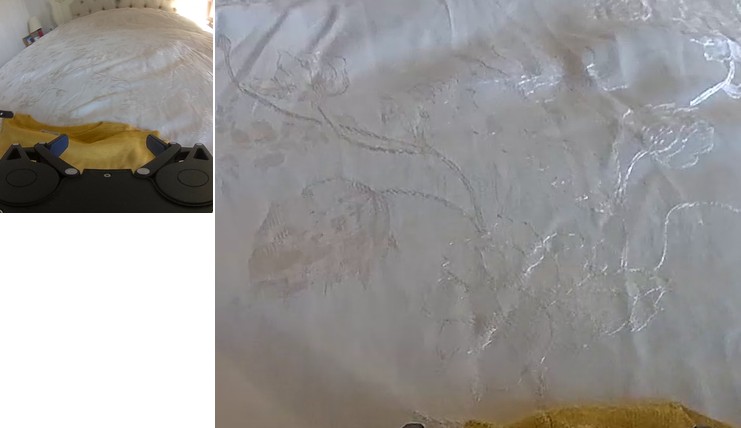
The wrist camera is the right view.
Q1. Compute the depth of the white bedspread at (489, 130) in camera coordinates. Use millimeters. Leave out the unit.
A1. 256

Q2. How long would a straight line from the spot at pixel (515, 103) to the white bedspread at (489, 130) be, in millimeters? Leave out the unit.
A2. 27

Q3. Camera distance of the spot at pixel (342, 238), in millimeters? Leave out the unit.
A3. 204

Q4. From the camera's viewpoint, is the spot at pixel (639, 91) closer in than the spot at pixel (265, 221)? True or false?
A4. false

